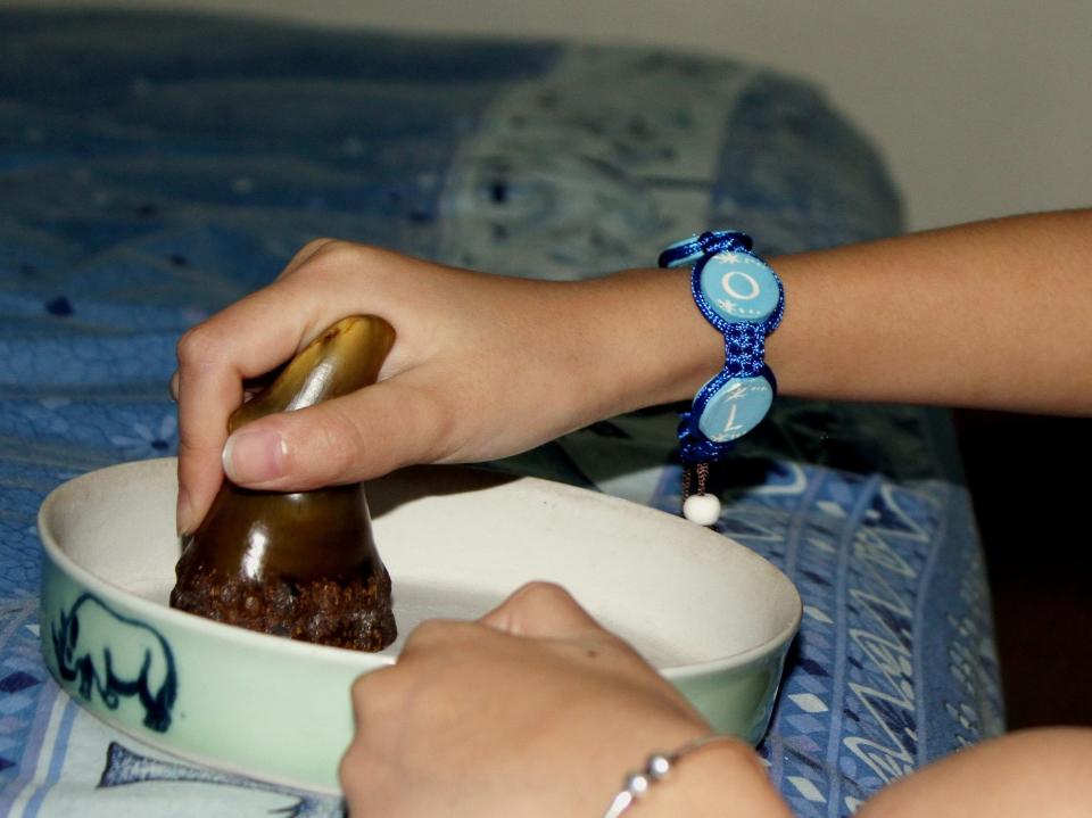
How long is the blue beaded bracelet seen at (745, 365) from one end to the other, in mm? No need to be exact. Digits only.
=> 87
